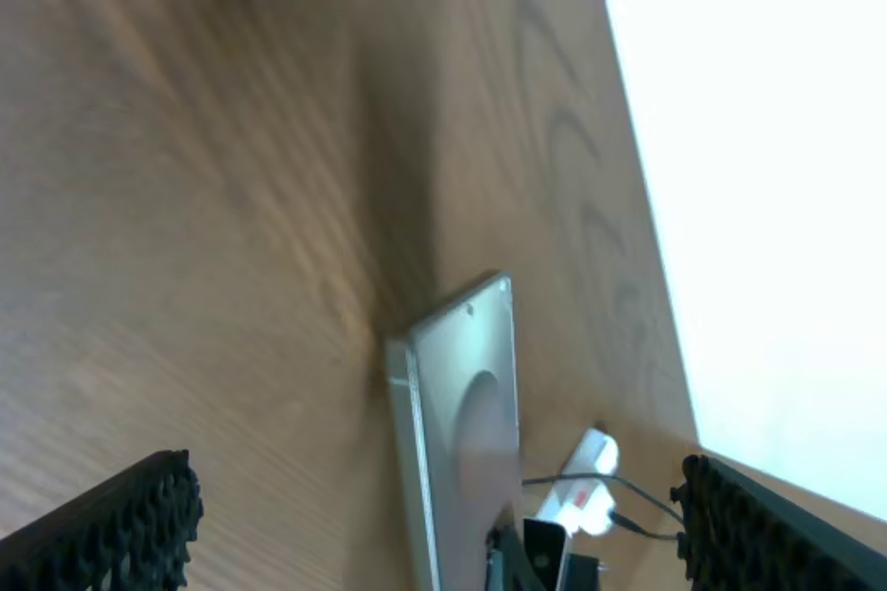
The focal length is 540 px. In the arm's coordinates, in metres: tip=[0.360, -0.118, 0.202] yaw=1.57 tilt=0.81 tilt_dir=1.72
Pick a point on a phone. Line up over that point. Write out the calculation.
Phone: pixel (547, 539)
Where the gripper would land: (100, 256)
Offset right in the picture ≈ 0.143 m
Offset up in the picture ≈ -0.155 m
Picture right, in the arm's axes = (cos(yaw), sin(yaw)) = (cos(1.57), sin(1.57)) = (0.001, 1.000)
Picture up, in the arm's axes = (-sin(yaw), cos(yaw)) = (-1.000, 0.001)
Move = offset right × picture right + offset up × picture up = 0.143 × (0.001, 1.000) + (-0.155) × (-1.000, 0.001) = (0.155, 0.143) m
Goal = tip + move = (0.360, -0.118) + (0.155, 0.143) = (0.515, 0.025) m
Distance to move = √(0.155² + 0.143²) = 0.211 m
Already lined up (within 0.02 m)? 0.211 ≥ 0.02, so no
